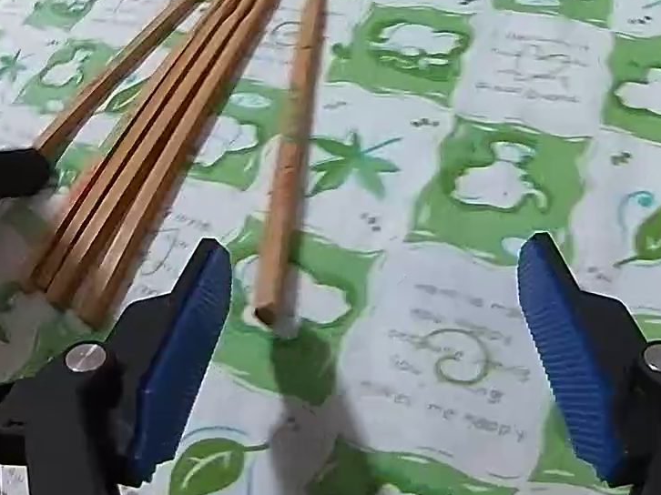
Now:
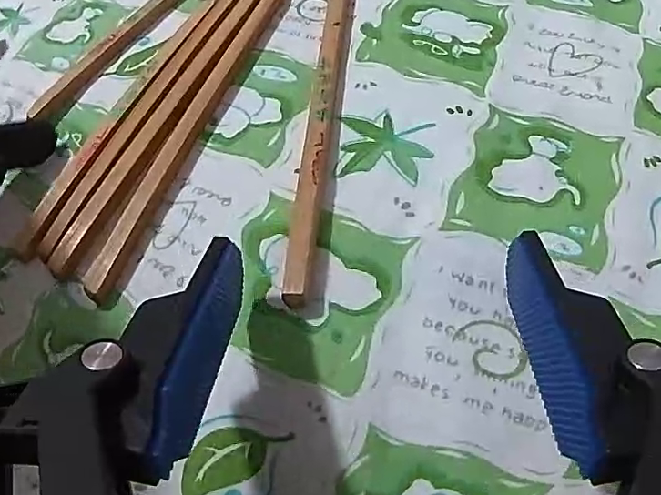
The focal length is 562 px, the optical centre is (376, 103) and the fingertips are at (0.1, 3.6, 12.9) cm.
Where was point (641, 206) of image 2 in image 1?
[609, 204]
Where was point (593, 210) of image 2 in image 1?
[558, 213]
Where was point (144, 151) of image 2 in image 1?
[132, 180]
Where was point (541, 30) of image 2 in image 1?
[508, 34]
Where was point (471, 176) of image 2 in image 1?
[435, 187]
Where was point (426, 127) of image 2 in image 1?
[393, 142]
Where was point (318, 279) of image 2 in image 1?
[289, 296]
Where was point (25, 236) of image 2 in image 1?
[27, 269]
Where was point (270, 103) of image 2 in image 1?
[246, 129]
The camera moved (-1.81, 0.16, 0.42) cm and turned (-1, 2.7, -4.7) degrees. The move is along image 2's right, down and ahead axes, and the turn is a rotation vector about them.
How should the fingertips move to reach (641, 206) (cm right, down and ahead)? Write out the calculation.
Match in image 1: (609, 204)
Lens distortion: too large to triangulate
Estimated depth ≈ 13.6 cm
Right of the camera ≈ 7.1 cm
Down from the camera ≈ 2.7 cm
From the fingertips = (right, down, depth) - fingertips = (7.1, 2.7, 13.6) - (0.1, 3.6, 12.9) = (7.0, -0.9, 0.7) cm
Between the fingers? no
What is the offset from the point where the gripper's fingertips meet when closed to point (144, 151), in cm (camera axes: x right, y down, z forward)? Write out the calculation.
Match in image 1: (132, 180)
Lens distortion: too large to triangulate
Estimated depth ≈ 15.8 cm
Right of the camera ≈ -7.0 cm
Down from the camera ≈ 1.4 cm
From the fingertips = (right, down, depth) - fingertips = (-7.0, 1.4, 15.8) - (0.1, 3.6, 12.9) = (-7.1, -2.2, 2.9) cm
Between the fingers? no
